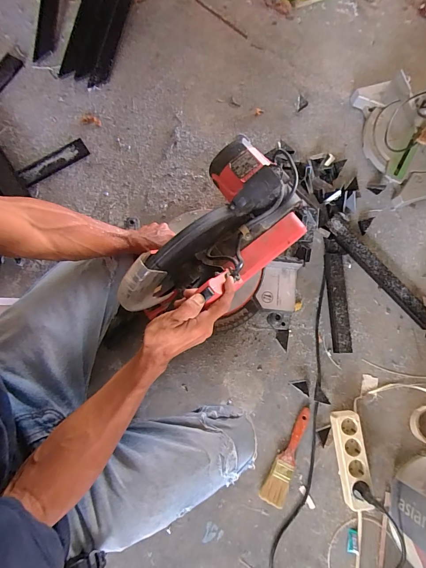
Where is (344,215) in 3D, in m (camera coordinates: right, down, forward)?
(0.356, -0.186, 0.851)

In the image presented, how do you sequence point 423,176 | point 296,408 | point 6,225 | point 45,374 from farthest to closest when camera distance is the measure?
point 423,176
point 296,408
point 45,374
point 6,225

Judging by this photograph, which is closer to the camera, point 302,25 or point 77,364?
point 77,364

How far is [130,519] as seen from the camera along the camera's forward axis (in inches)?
18.10

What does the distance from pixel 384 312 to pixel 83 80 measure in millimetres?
1050

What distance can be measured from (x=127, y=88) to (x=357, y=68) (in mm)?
684

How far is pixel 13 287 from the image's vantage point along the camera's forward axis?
30.76 inches

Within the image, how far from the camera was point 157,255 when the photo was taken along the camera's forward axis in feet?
1.57

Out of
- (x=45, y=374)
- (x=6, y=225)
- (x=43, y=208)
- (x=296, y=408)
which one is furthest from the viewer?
(x=296, y=408)

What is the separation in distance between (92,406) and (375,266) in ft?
2.43

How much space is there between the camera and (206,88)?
0.92 m

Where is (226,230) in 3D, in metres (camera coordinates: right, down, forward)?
(0.025, -0.099, 0.583)

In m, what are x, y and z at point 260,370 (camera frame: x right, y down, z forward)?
(0.118, 0.213, 0.774)

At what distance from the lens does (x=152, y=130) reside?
886 mm

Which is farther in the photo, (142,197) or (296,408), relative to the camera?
(142,197)

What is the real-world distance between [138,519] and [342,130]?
3.378 feet

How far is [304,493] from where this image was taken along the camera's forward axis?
713 mm

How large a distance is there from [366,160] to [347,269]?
331 mm

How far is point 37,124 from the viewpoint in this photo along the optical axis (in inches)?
34.41

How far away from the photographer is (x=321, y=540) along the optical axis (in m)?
0.70

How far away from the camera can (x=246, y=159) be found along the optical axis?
58.4 centimetres

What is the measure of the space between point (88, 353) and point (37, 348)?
8.6 centimetres

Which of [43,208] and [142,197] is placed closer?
[43,208]
